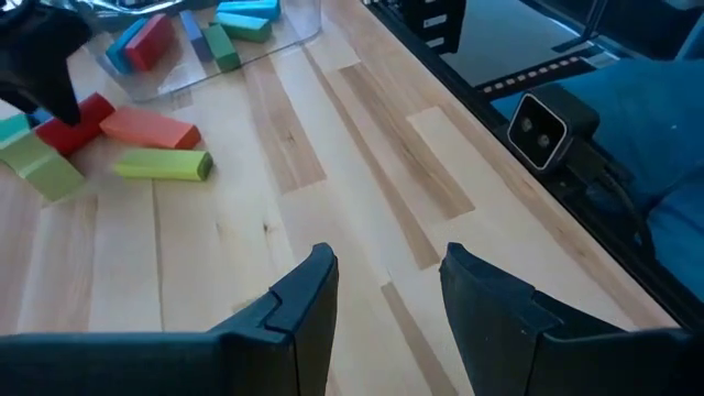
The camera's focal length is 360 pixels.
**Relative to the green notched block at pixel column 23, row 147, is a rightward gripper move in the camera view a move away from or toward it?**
away from

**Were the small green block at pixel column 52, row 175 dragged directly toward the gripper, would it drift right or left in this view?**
right

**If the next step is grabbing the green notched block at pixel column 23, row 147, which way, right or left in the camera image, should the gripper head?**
left

